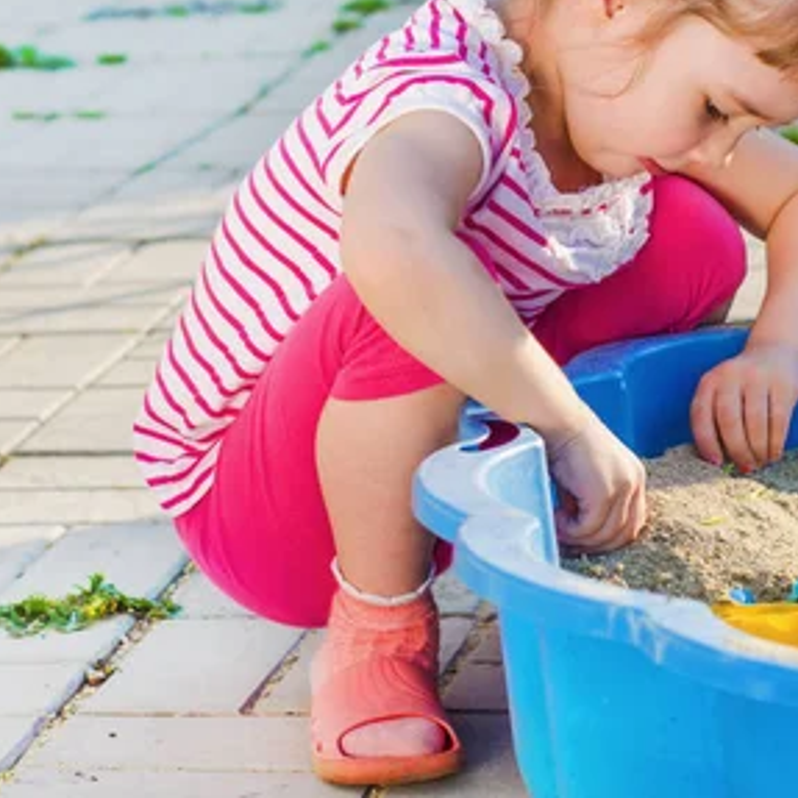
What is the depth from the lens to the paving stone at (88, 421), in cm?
308.4
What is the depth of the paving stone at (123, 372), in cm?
324.2
